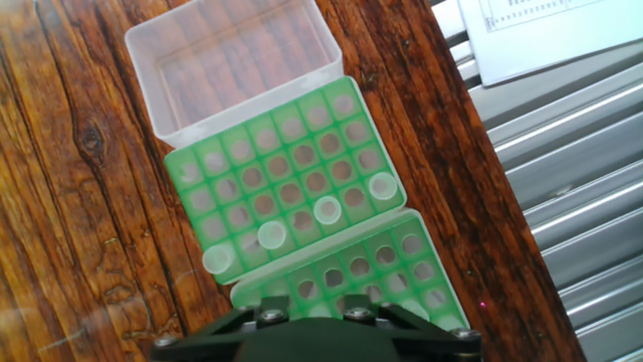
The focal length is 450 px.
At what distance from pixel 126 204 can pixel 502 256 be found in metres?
0.338

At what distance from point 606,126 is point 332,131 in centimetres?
28.1

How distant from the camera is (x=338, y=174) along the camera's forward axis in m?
0.264

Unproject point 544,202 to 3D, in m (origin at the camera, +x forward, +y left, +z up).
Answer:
(0.405, -0.195, -0.023)

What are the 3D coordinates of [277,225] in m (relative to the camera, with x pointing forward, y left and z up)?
(0.255, 0.026, -0.027)

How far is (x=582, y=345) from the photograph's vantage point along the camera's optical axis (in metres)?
0.409

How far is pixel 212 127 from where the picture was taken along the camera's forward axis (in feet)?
0.937

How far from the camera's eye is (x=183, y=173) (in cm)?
26.6

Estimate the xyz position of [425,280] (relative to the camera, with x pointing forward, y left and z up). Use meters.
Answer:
(0.266, -0.059, -0.060)

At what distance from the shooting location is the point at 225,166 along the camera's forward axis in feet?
0.870

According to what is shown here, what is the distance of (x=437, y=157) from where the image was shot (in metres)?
0.402

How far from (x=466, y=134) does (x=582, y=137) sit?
102mm

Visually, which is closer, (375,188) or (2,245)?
(375,188)

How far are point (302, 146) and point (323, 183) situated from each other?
2.5cm

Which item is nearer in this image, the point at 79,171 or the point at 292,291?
the point at 292,291

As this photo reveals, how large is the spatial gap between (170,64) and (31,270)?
23.1cm

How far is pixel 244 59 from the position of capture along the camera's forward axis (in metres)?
0.397

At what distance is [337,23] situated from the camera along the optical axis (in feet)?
1.308

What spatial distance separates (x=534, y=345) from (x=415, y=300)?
21.1 cm

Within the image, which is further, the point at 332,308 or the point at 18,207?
the point at 18,207

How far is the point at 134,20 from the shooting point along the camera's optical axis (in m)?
0.400
